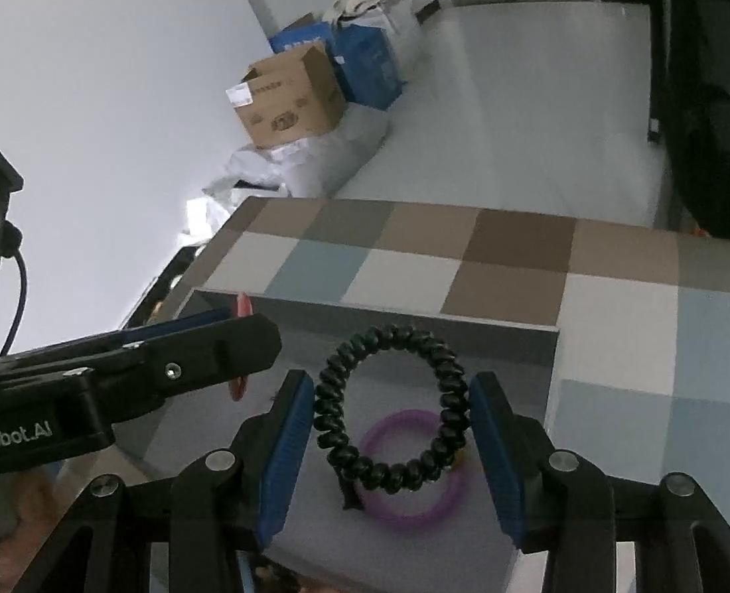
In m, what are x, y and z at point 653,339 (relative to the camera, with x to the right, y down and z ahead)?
(0.136, 0.023, 0.159)

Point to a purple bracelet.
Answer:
(415, 515)

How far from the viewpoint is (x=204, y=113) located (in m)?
1.028

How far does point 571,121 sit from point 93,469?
1.212 metres

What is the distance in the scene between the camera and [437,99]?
1.237m

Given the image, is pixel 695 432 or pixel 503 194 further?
pixel 503 194

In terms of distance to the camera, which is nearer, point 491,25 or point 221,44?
point 221,44

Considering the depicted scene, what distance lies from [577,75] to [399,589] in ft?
4.748

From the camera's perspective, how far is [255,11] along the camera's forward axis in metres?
1.070

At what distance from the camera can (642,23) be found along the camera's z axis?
1211 millimetres

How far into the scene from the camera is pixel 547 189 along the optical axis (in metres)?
0.834

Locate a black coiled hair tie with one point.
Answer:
[391,471]

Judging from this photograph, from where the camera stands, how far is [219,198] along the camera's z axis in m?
1.037

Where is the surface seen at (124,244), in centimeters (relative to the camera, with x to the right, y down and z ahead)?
(-63.5, -12.8, 93.8)

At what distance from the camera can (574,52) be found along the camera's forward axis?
1.194m

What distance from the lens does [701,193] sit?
0.301m

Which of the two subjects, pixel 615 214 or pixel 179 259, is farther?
pixel 179 259

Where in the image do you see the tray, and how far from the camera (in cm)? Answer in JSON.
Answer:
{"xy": [435, 578], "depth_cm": 13.4}

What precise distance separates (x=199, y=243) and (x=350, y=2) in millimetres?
908

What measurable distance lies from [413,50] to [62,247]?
1324 millimetres
